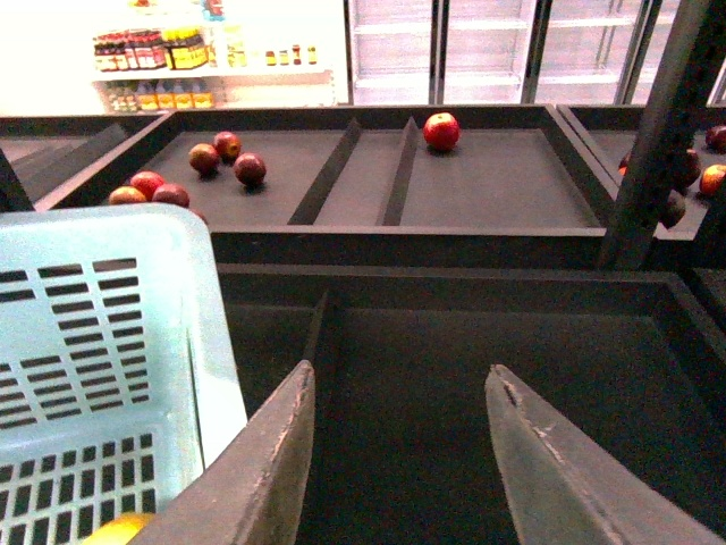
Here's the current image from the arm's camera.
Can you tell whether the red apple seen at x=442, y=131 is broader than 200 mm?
No
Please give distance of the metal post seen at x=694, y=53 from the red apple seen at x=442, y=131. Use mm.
I'd say 655 mm.
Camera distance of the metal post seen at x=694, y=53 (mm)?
516 mm.
